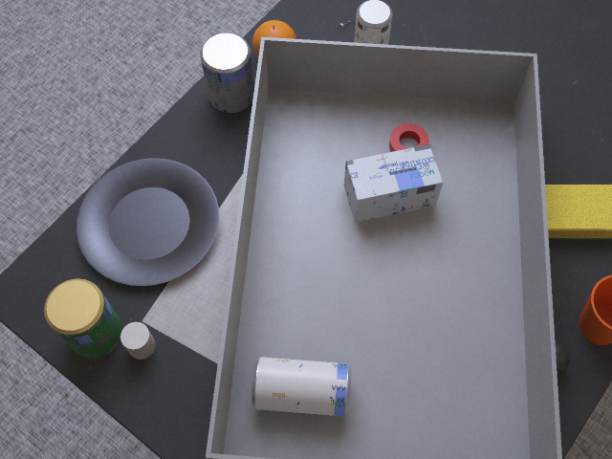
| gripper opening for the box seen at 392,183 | 9 cm |
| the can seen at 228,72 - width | 7 cm |
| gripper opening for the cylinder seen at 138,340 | 4 cm |
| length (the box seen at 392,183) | 13 cm |
